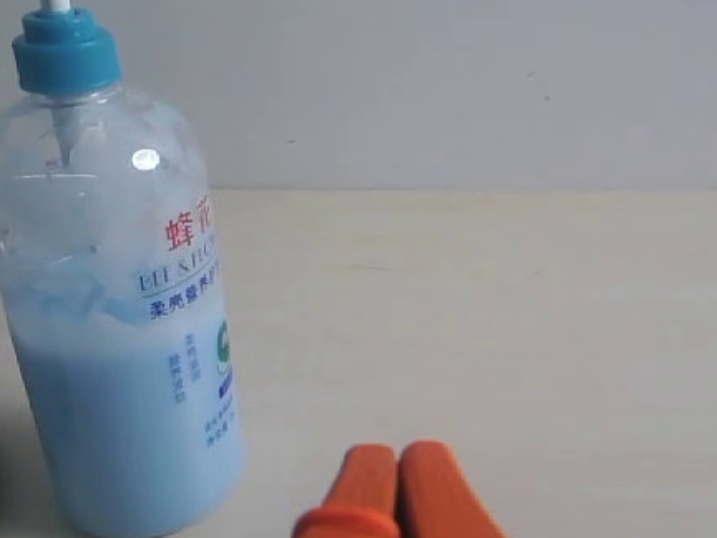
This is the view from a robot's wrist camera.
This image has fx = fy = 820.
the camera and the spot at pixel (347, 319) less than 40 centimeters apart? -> No
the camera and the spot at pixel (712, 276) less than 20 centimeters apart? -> No
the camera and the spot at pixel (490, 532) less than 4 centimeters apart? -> No
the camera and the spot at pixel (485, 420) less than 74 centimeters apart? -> Yes
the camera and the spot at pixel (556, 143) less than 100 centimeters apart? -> Yes
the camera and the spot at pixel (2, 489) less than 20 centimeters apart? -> No
